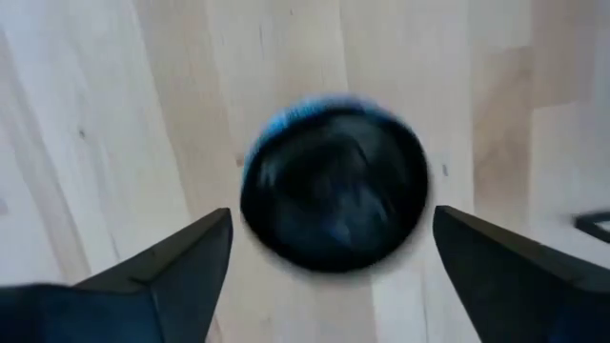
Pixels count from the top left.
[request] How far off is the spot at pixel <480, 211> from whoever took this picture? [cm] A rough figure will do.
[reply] ~25cm
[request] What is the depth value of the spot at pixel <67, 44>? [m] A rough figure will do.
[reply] ~0.22m
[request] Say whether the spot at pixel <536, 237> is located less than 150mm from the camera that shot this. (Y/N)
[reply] N
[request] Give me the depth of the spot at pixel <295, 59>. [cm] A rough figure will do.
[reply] ~22cm
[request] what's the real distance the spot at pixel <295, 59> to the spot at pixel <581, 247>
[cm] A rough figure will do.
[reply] ~29cm
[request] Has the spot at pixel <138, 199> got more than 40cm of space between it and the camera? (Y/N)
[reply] N
